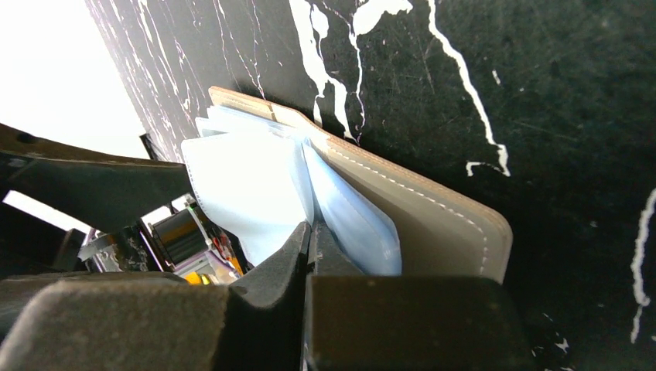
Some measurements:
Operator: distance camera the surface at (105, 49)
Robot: 54.0 centimetres
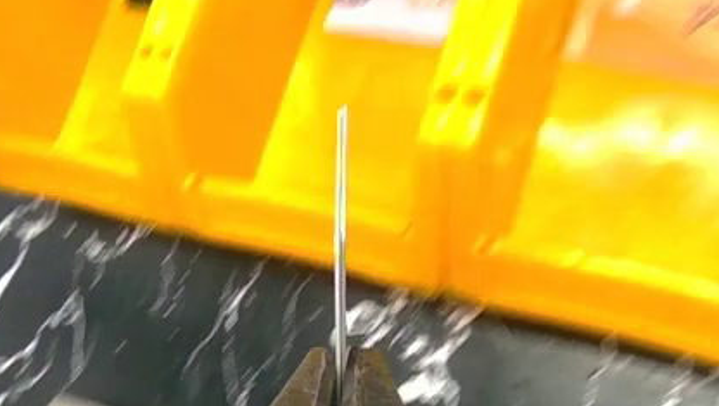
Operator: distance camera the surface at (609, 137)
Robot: 30.1 centimetres
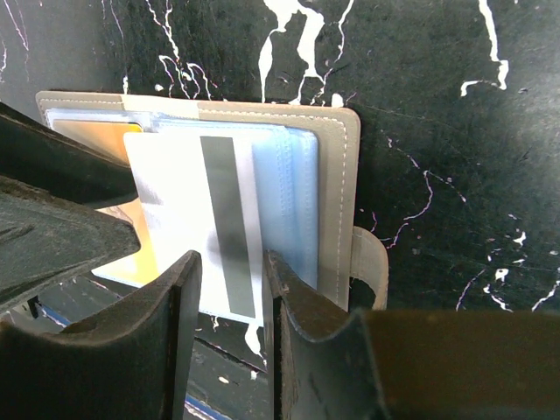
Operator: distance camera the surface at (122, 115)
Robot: 15.5 centimetres
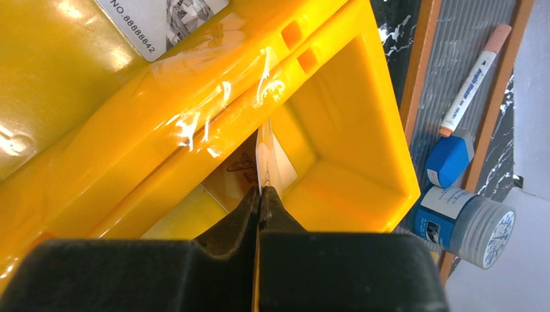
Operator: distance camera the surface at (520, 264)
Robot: 47.3 centimetres
